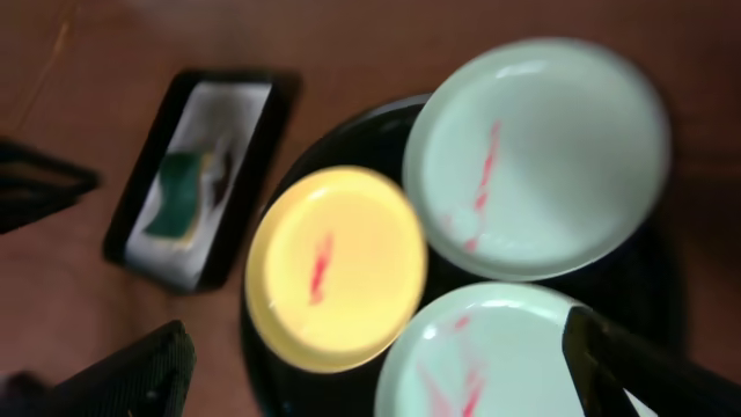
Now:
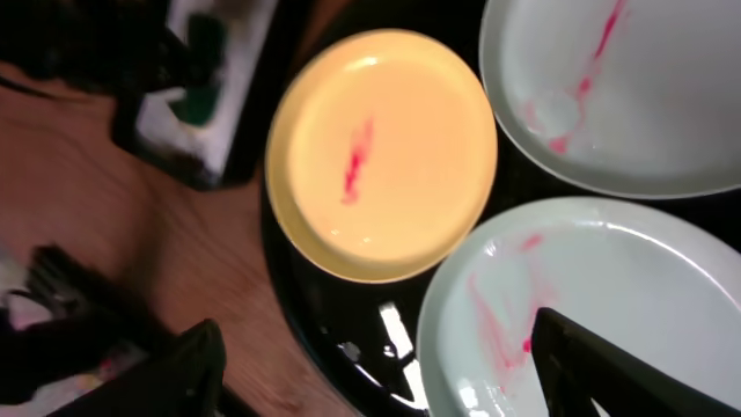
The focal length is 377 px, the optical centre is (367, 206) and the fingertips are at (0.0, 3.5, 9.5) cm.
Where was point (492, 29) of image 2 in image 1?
[412, 166]
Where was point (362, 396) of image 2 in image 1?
out of view
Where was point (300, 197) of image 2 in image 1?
[275, 303]
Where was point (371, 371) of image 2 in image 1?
out of view
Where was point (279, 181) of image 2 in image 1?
[257, 290]
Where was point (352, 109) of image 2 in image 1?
[315, 227]
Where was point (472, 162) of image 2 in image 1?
[408, 263]
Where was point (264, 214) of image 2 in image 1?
[243, 323]
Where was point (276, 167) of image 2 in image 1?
[254, 278]
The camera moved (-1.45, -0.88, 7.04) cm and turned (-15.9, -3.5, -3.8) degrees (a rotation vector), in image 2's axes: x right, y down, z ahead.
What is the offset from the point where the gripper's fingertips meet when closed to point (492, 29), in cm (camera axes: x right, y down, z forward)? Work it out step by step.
Match in image 1: (412, 166)
Lens distortion: small
Without the rotation = (412, 166) rotated by (15.9, 3.5, 3.8) degrees = (446, 57)
Parallax in x = 446 - 492 = -46 px
Pixels from centre = 446 - 367 = 79 px
Depth = (focal length * move right - pixels from centre * move ahead) / parallax = (377 * (-1.45) - 79 * 7.04) / (-46) = (-546.65 - 556.16) / (-46) = -1102.81 / (-46) = 24.0 cm
Right of the camera: about 8.0 cm
Down from the camera: about -11.4 cm
From the fingertips = (right, down, depth) - fingertips = (8.0, -11.4, 24.0) - (0.0, 3.5, 9.5) = (8.0, -14.9, 14.5) cm
Between the fingers? no
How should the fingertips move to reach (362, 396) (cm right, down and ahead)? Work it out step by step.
Match in image 1: out of view, so can't triangulate
Estimated depth: about 27.8 cm
Right of the camera = (x - centre x) * depth / focal length = (362 - 367) * 27.8 / 377 = -0.4 cm
Down from the camera = (y - centre y) * depth / focal length = (396 - 206) * 27.8 / 377 = 14.0 cm
From the fingertips = (right, down, depth) - fingertips = (-0.4, 14.0, 27.8) - (0.0, 3.5, 9.5) = (-0.4, 10.5, 18.3) cm
Between the fingers? no
